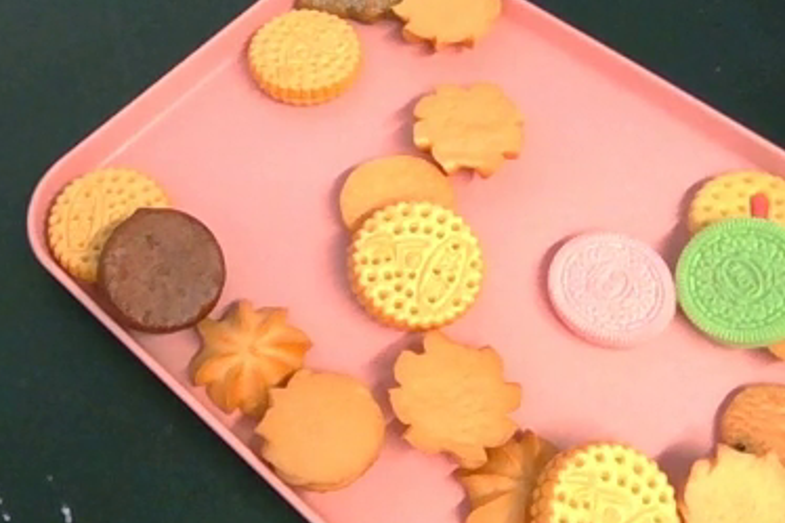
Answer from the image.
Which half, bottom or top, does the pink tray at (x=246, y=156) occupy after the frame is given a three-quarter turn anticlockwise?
top
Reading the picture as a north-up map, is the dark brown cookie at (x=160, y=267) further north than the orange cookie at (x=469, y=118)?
no
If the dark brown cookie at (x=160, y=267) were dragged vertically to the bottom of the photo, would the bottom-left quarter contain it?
yes
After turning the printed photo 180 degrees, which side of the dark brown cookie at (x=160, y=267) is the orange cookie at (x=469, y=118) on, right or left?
left
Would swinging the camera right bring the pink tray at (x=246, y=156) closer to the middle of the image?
no
